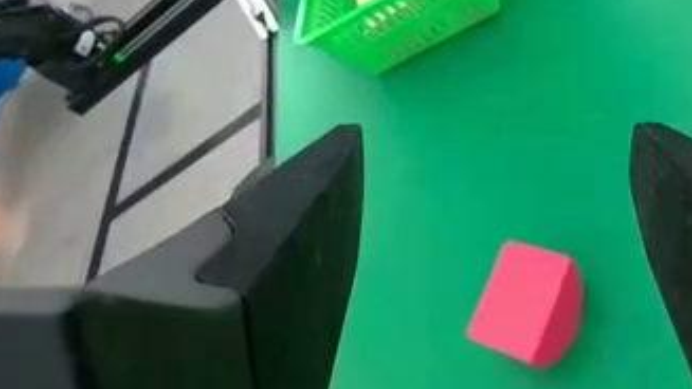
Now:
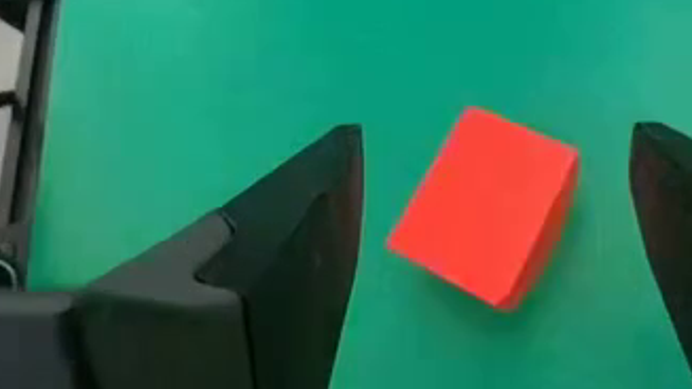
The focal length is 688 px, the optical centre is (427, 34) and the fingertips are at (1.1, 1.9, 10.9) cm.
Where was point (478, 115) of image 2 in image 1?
[516, 244]
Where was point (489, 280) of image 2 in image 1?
[525, 346]
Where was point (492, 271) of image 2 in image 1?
[525, 340]
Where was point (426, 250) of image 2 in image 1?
[488, 334]
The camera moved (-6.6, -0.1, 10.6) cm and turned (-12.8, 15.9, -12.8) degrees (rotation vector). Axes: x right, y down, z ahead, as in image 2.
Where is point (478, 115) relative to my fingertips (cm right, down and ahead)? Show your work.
Same point in image 1: (516, 244)
Lens distortion: small
Without the rotation = (516, 244) rotated by (12.8, -15.9, 12.8) degrees = (294, 79)
Shift in x = 294 - 478 = -184 px
Pixels from centre = 294 - 427 = -133 px
Depth = (focal length · move right - pixels from centre · move ahead) / shift = (688 · (-6.6) - (-133) · 10.6) / (-184) = (-4540.8 - (-1409.8)) / (-184) = -3131 / (-184) = 17.0 cm
Right of the camera = (x - centre x) · depth / focal length = (478 - 427) · 17.0 / 688 = 1.3 cm
Down from the camera = (y - centre y) · depth / focal length = (115 - 34) · 17.0 / 688 = 2.0 cm
From the fingertips = (right, down, depth) - fingertips = (1.3, 2.0, 17.0) - (1.1, 1.9, 10.9) = (0.2, 0.1, 6.1) cm
Would the fingertips close on that exact spot? no
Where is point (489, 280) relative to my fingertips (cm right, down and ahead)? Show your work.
Same point in image 1: (525, 346)
Lens distortion: small
Without the rotation = (525, 346) rotated by (12.8, -15.9, 12.8) degrees = (282, 170)
Shift in x = 282 - 489 = -207 px
Pixels from centre = 282 - 427 = -145 px
Depth = (focal length · move right - pixels from centre · move ahead) / shift = (688 · (-6.6) - (-145) · 10.6) / (-207) = (-4540.8 - (-1537)) / (-207) = -3003.8 / (-207) = 14.5 cm
Right of the camera = (x - centre x) · depth / focal length = (489 - 427) · 14.5 / 688 = 1.3 cm
Down from the camera = (y - centre y) · depth / focal length = (280 - 34) · 14.5 / 688 = 5.2 cm
From the fingertips = (right, down, depth) - fingertips = (1.3, 5.2, 14.5) - (1.1, 1.9, 10.9) = (0.2, 3.3, 3.6) cm
Would the fingertips close on that exact spot? no
